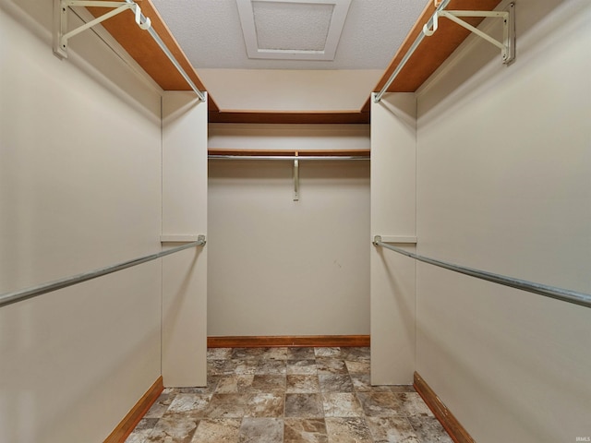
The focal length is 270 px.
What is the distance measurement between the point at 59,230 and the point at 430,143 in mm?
1963

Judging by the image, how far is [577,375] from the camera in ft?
2.64

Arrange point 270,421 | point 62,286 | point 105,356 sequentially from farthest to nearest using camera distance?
point 270,421, point 105,356, point 62,286

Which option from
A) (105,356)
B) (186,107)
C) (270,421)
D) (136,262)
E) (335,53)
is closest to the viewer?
(136,262)

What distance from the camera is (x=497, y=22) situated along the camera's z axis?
1149mm

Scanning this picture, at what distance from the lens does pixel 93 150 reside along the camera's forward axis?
1213 millimetres

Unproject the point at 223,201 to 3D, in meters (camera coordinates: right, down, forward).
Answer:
(-0.68, -0.19, 2.54)

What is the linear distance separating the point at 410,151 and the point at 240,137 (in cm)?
147

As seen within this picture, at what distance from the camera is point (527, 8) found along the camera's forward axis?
1000 millimetres

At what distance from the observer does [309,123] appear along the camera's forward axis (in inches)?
97.6

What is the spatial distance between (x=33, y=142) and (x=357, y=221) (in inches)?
87.5

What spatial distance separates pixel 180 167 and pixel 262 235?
0.97 meters

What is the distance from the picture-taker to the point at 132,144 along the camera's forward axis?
1.52m

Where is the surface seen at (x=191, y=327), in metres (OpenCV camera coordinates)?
(-0.72, 0.73, 1.89)

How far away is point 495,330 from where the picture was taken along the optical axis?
1134mm

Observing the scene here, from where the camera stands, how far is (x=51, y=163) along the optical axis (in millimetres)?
1000

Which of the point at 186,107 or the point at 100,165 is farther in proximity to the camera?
the point at 186,107

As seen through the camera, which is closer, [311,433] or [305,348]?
[311,433]

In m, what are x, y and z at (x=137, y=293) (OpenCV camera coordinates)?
(-0.90, 0.41, 1.55)

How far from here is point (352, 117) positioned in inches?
92.0

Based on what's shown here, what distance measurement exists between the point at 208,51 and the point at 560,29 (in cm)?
220

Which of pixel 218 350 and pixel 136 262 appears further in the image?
pixel 218 350

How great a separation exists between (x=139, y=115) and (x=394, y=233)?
181 cm
